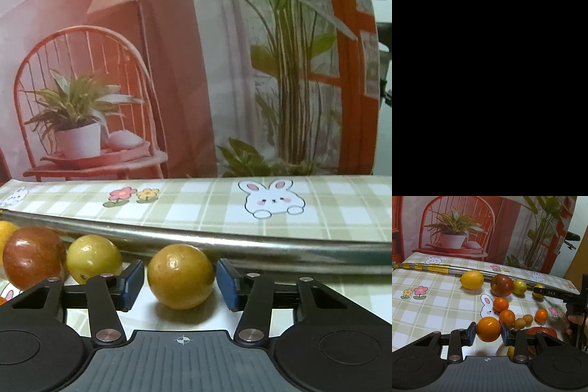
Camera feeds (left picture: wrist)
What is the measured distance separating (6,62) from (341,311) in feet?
2.56

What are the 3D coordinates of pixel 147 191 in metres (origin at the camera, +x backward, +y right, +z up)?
(-0.333, -0.066, 0.006)

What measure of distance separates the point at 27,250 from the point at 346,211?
321 millimetres

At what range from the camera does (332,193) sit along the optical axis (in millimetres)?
271

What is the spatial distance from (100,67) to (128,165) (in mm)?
246

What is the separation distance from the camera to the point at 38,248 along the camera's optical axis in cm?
16.9

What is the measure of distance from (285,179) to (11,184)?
0.59 m

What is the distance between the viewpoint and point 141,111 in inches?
19.73

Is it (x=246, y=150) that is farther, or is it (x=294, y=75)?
(x=246, y=150)

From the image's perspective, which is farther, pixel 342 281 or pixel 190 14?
pixel 190 14

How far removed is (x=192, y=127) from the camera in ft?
1.68

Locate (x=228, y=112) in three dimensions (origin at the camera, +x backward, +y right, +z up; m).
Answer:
(-0.479, 0.069, 0.172)

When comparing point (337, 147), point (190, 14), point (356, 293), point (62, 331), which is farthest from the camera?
point (337, 147)

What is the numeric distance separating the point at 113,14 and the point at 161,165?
369 millimetres

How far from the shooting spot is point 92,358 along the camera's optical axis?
0.153ft

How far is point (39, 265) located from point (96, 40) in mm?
473

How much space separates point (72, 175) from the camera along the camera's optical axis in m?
0.60

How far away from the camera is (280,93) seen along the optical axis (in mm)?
436

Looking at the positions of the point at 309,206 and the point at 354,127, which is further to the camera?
the point at 354,127

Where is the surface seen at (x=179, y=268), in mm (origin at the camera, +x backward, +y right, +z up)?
(-151, -10, -47)

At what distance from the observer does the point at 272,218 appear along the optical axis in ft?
0.81

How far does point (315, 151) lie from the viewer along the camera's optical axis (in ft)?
1.57

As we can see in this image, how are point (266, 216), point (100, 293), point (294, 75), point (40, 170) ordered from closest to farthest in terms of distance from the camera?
1. point (100, 293)
2. point (266, 216)
3. point (294, 75)
4. point (40, 170)
